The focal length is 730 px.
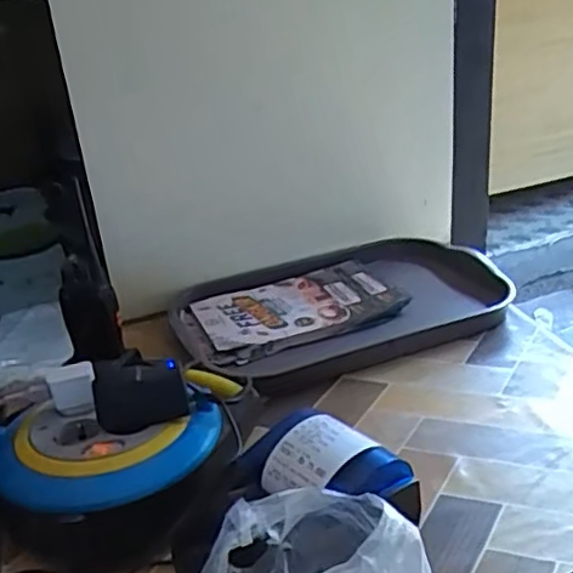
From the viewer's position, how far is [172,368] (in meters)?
0.59

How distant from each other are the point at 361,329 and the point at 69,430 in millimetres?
382

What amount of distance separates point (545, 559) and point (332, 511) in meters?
0.21

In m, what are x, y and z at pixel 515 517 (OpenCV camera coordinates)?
(0.184, 0.186, 0.574)

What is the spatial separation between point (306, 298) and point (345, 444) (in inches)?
16.90

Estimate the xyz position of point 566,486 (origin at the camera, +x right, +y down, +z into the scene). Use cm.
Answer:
(23.7, 17.0, 60.3)

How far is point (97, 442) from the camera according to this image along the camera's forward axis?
57.7cm

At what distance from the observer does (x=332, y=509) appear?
1.405 ft

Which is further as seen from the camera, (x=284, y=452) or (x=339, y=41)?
(x=339, y=41)

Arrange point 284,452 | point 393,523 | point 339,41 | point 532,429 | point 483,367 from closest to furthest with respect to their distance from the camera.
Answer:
1. point 393,523
2. point 284,452
3. point 532,429
4. point 483,367
5. point 339,41

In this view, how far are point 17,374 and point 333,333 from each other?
0.35 meters

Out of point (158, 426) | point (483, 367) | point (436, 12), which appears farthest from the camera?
point (436, 12)

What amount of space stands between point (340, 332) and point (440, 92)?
0.43m

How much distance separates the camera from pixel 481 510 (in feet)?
1.93

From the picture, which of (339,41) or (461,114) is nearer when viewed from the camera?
(339,41)

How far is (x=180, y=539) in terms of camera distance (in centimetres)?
54.5

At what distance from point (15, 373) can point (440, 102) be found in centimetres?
69.7

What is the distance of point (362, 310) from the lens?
2.942 ft

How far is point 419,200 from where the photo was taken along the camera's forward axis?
42.37 inches

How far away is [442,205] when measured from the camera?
111.4 centimetres

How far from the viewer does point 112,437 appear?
1.904 ft

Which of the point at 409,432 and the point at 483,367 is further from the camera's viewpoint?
the point at 483,367

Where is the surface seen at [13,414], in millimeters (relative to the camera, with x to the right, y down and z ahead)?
(-221, 105, 613)
